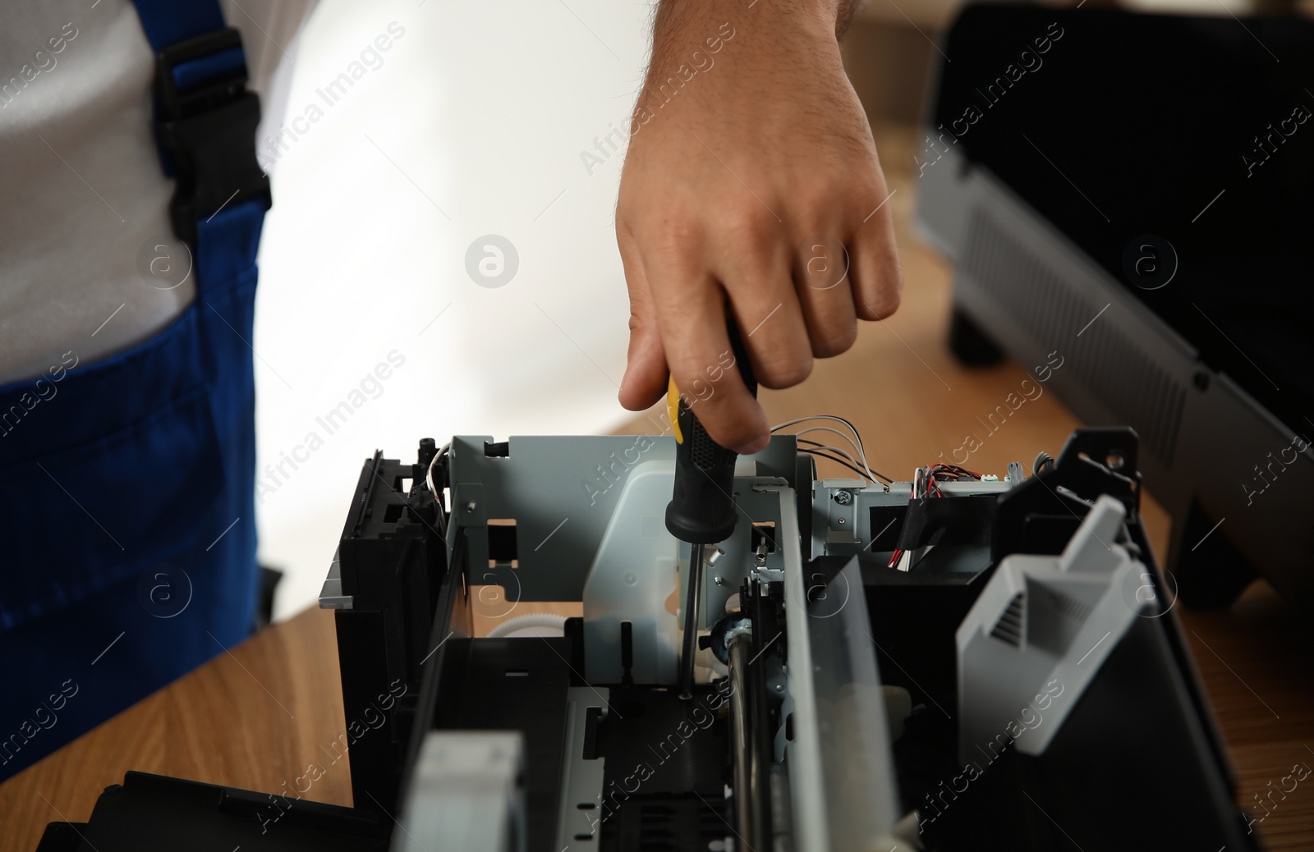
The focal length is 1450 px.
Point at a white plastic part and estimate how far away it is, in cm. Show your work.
Location: (634, 584)
Endpoints: (617, 681), (650, 461)
Size in the image = sqrt((650 - 617)^2 + (681 - 461)^2) = 222 px
Real size ≈ 8.0 cm
Distance = focal length * real size / size in the image = 1450 * 8.0 / 222 = 52.3 cm
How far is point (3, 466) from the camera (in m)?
0.560
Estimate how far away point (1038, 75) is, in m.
0.841
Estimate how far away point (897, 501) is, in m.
0.506
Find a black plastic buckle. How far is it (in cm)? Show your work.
Location: (208, 133)
Endpoints: (195, 243), (200, 35)
Size in the image = sqrt((200 - 195)^2 + (243 - 35)^2) = 208 px
Real size ≈ 8.4 cm
Distance = focal length * real size / size in the image = 1450 * 8.4 / 208 = 58.6 cm
